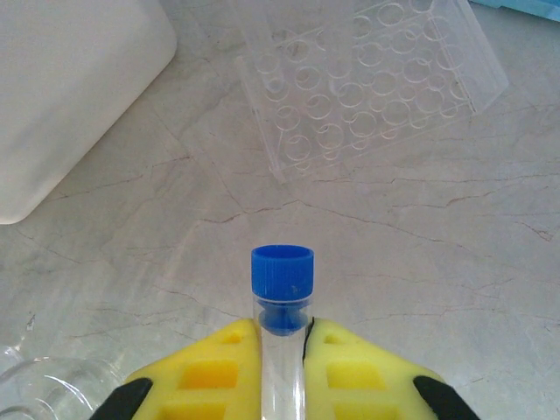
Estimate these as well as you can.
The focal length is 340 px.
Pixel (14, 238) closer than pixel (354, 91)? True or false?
False
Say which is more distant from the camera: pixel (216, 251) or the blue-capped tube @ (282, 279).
pixel (216, 251)
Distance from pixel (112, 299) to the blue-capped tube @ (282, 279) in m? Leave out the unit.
0.194
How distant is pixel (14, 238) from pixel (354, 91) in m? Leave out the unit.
0.261
